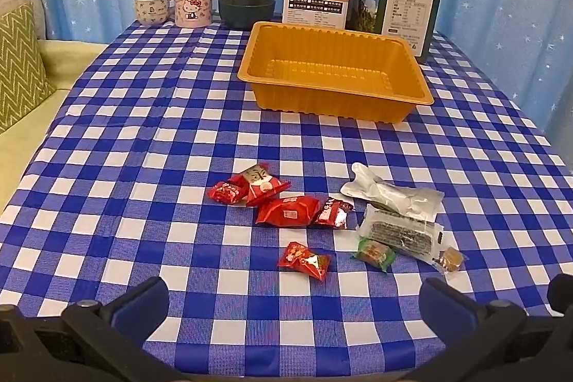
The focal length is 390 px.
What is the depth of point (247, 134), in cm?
51.1
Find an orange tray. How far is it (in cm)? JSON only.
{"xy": [297, 68], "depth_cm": 65.2}
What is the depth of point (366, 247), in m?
0.370
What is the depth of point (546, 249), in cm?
39.8
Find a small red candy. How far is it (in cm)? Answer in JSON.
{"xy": [285, 213], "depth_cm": 38.5}
